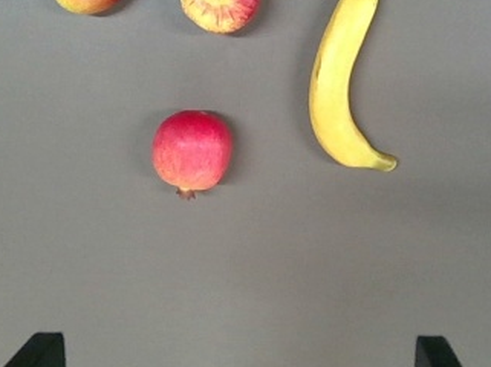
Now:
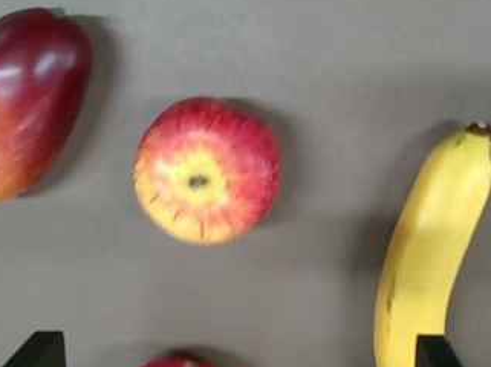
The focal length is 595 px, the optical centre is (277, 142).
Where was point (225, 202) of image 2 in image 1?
[231, 5]
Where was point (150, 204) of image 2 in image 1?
[189, 6]
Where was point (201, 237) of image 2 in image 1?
[216, 25]
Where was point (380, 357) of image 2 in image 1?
[312, 106]
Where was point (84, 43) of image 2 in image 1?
out of view
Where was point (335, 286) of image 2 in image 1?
[288, 72]
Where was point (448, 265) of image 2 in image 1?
[350, 50]
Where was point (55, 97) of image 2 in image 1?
out of view
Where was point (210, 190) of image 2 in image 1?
out of view
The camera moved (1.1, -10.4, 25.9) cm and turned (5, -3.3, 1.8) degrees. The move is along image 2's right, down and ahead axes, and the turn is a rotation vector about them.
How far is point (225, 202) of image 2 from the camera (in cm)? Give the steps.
Same point in image 1: (231, 5)
Lens distortion: small
Without the rotation = (231, 5) rotated by (-5, 3.3, -1.8) degrees = (262, 60)
Shift in y = 60 − 202 = -142 px
Pixels from centre = 60 − 142 = -82 px
Depth = (focal length × move down − pixels from centre × move ahead) ÷ shift = (595 × (-10.4) − (-82) × 25.9) ÷ (-142) = (-6188 − (-2123.8)) ÷ (-142) = -4064.2 ÷ (-142) = 28.6 cm
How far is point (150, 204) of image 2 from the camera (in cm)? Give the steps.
Same point in image 1: (189, 6)
Lens distortion: small
Without the rotation = (189, 6) rotated by (-5, 3.3, -1.8) degrees = (222, 63)
Shift in y = 63 − 204 = -141 px
Pixels from centre = 63 − 142 = -79 px
Depth = (focal length × move down − pixels from centre × move ahead) ÷ shift = (595 × (-10.4) − (-79) × 25.9) ÷ (-141) = (-6188 − (-2046.1)) ÷ (-141) = -4141.9 ÷ (-141) = 29.4 cm
